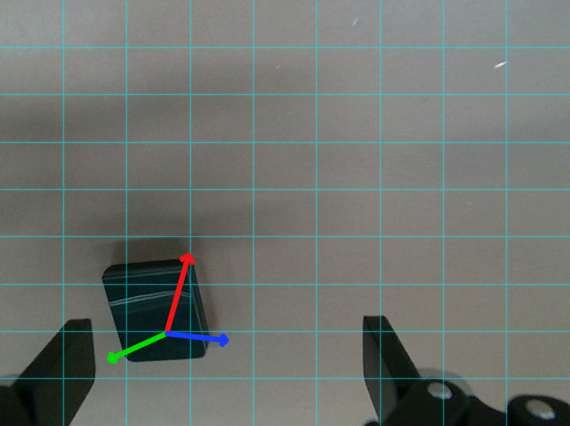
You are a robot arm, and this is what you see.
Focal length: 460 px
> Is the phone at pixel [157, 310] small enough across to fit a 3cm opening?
no
